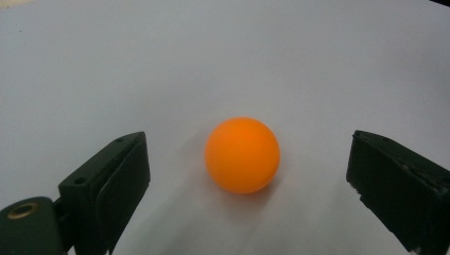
<question>Not the length, the width: how wide is the orange ball? Tell me briefly.</question>
<answer>The width of the orange ball is 3.7cm.</answer>
